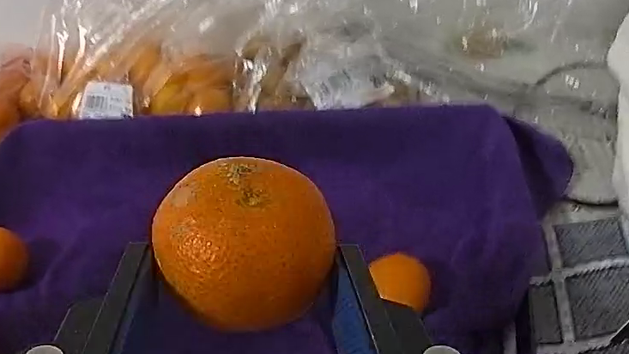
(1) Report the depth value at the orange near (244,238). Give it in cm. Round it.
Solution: Its depth is about 10 cm.
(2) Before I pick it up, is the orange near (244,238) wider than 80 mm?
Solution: no
